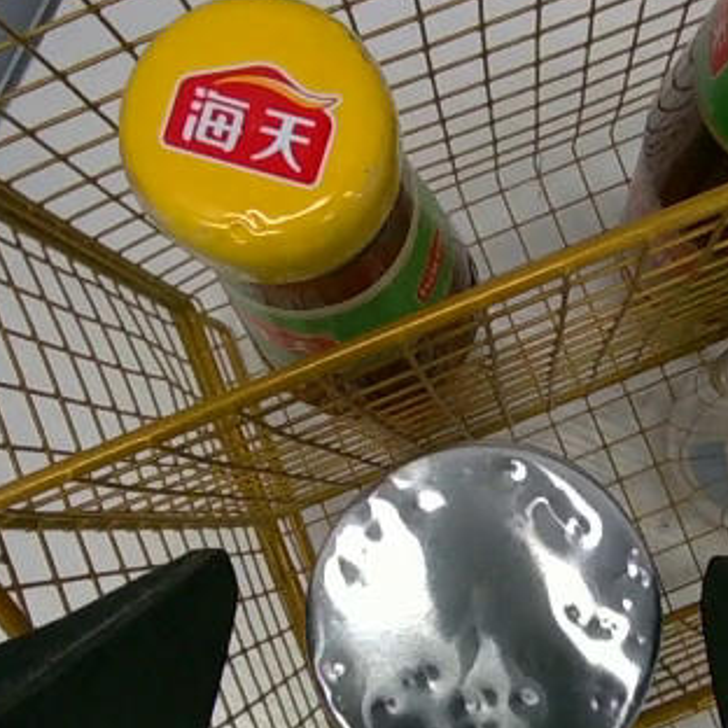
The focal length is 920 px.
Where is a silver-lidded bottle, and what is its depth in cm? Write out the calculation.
Pixel: (484, 621)
Edge pixels: (308, 599), (658, 643)
Apparent span = √((658 - 308)² + (643 - 599)²) = 353 px
Physical span ≈ 5.6 cm
Depth = focal length × physical span / apparent span = 920 × 5.6 / 353 = 14.6 cm
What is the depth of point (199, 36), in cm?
13.0
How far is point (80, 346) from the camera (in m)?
0.339
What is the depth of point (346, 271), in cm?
14.3
